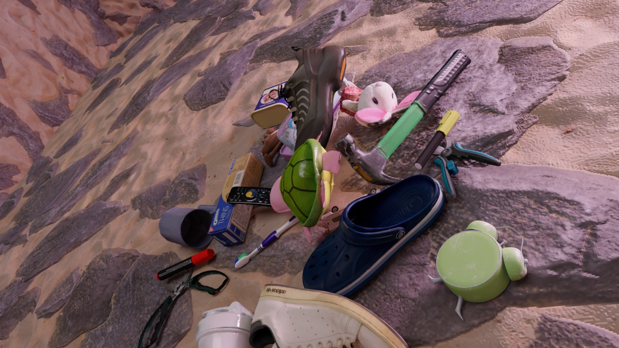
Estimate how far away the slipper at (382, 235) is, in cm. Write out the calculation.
Opposite edges: (307, 288), (432, 177)
True span parallel to the image plane ≈ 24.6 cm
Span in the image = √((432 - 307)² + (288 - 177)²) = 167 px
Focal length ≈ 440 px
Distance = focal length × true span / span in the image = 440 × 24.6 / 167 = 64.8 cm
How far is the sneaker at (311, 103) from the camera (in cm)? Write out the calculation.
Opposite edges: (319, 48), (296, 148)
True span parallel to the image plane ≈ 19.5 cm
Span in the image = √((319 - 296)² + (148 - 48)²) = 103 px
Distance = focal length × true span / span in the image = 440 × 19.5 / 103 = 83.3 cm
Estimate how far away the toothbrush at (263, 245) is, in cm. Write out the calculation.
Opposite edges: (234, 267), (295, 217)
True span parallel to the image plane ≈ 14.8 cm
Span in the image = √((295 - 234)² + (267 - 217)²) = 79 px
Distance = focal length × true span / span in the image = 440 × 14.8 / 79 = 82.4 cm
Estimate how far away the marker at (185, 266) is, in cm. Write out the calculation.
Opposite edges: (156, 277), (214, 251)
True span parallel to the image plane ≈ 13.2 cm
Span in the image = √((214 - 156)² + (277 - 251)²) = 64 px
Distance = focal length × true span / span in the image = 440 × 13.2 / 64 = 90.8 cm
